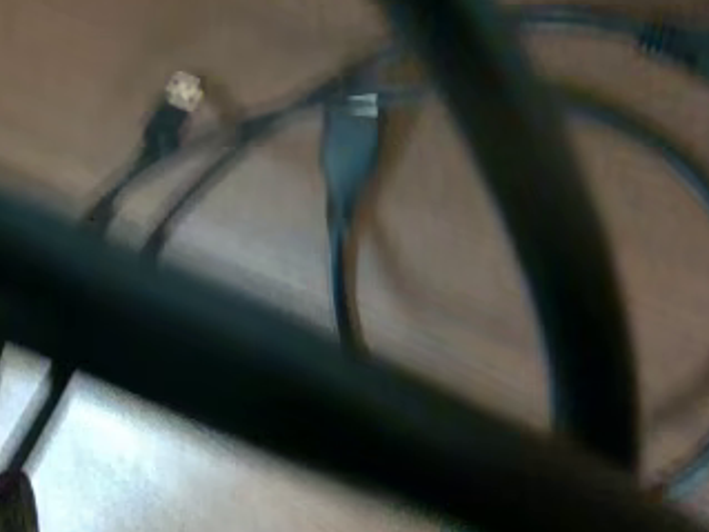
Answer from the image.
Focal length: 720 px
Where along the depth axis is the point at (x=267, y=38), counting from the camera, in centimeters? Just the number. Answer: 29
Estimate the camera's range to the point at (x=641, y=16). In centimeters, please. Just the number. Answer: 22
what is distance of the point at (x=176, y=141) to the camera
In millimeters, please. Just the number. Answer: 316
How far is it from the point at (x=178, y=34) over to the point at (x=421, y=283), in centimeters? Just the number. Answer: 15
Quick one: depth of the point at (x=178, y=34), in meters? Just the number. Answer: 0.31
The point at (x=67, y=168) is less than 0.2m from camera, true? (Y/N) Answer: N
